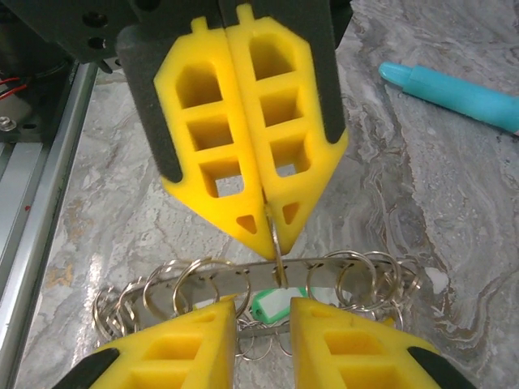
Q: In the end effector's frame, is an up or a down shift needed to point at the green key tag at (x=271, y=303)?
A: In the gripper frame, the vertical direction toward the green key tag at (x=271, y=303) is down.
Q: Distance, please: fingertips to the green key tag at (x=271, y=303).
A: From the end effector fingertips to the green key tag at (x=271, y=303) it is 13.1 centimeters.
